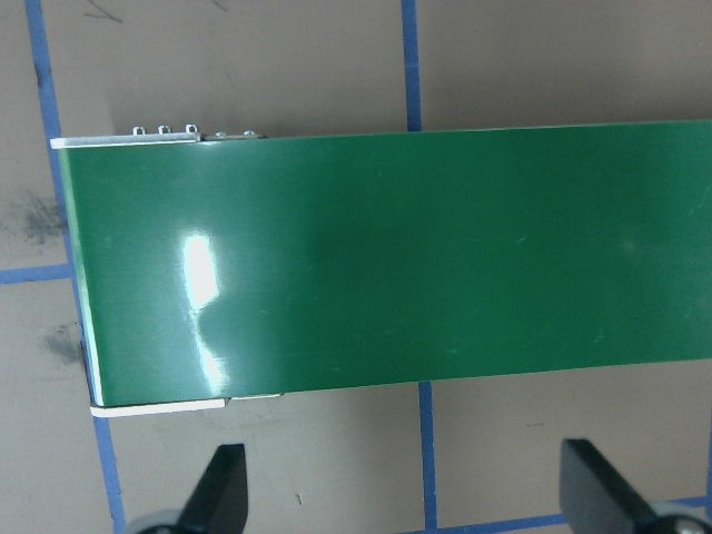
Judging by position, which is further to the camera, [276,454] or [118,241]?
[276,454]

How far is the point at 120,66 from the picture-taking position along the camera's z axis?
0.335 m

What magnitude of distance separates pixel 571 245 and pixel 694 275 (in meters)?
0.084

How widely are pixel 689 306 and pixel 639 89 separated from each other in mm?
158

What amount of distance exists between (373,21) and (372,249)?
0.159m

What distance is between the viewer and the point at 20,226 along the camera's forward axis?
0.347m

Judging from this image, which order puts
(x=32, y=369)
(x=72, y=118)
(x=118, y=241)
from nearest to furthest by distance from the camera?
(x=118, y=241), (x=72, y=118), (x=32, y=369)

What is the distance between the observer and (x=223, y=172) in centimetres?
28.7

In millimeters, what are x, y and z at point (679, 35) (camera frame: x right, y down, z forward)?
(225, -163, 363)

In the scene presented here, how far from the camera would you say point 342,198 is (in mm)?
295

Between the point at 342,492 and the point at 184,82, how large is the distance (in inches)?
12.62

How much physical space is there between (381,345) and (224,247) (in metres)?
0.108

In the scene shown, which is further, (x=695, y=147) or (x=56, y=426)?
(x=56, y=426)

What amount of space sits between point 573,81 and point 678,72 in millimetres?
79

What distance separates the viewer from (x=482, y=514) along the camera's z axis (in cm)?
41.4

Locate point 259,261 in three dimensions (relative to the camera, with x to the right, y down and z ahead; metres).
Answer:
(-0.059, -0.001, 0.297)

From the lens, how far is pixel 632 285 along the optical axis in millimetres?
317

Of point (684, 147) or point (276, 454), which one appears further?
point (276, 454)

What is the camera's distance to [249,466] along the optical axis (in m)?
0.391

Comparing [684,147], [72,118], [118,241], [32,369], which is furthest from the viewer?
[32,369]

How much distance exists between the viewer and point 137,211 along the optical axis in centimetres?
28.6

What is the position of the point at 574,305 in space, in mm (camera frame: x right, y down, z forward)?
(130, 25, 315)

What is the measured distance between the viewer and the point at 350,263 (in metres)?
0.301
